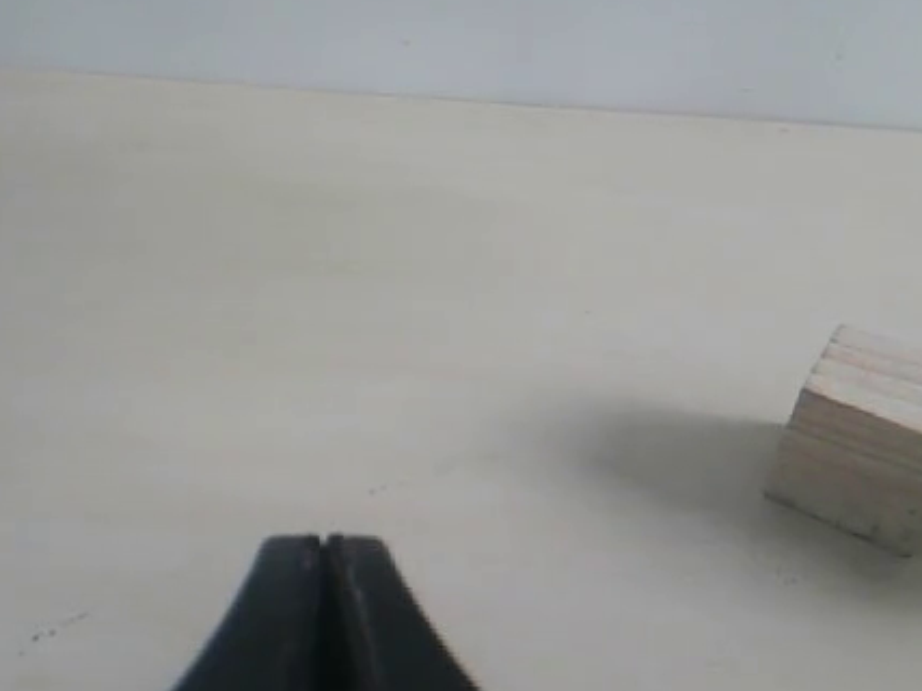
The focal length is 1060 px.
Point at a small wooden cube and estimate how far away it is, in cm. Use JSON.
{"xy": [871, 450], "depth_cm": 35.0}
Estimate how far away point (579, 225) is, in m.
0.539
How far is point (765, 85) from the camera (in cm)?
64.4
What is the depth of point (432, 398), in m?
0.422
